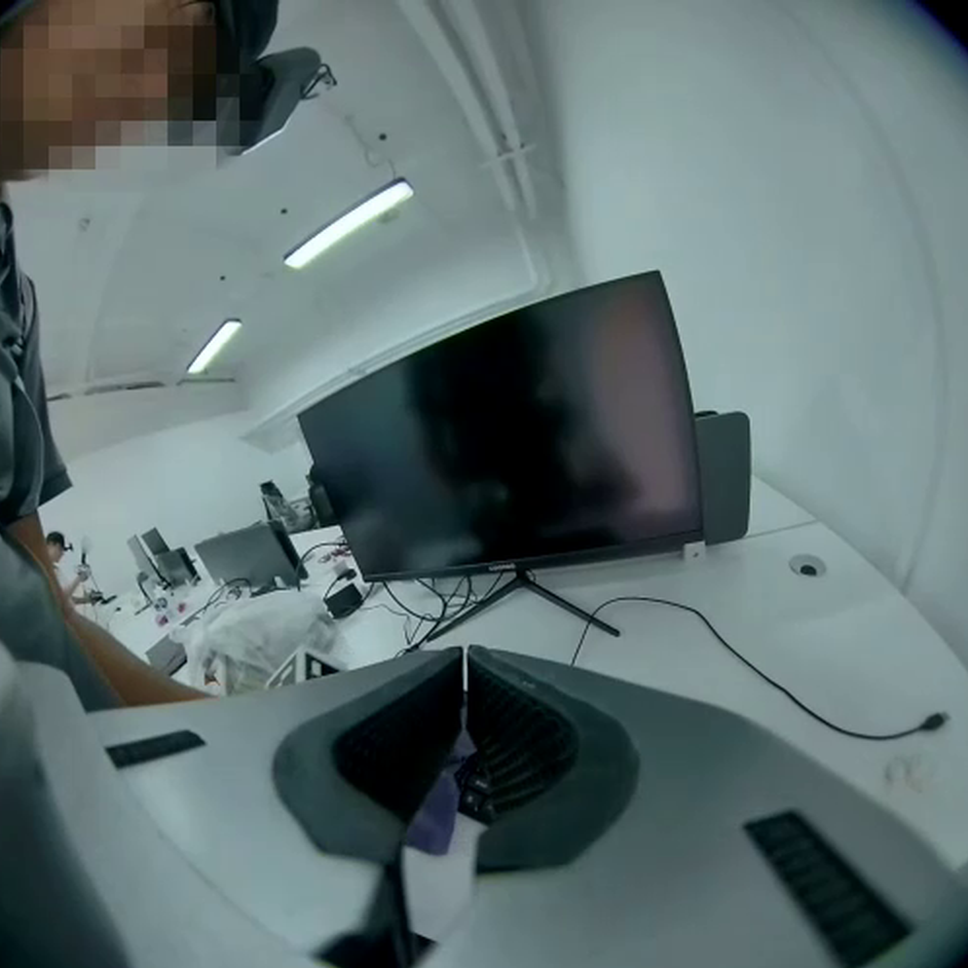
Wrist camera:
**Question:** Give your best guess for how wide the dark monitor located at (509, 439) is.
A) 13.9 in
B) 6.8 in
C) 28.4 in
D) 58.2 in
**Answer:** A

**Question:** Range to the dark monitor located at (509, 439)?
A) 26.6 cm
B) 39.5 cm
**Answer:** B

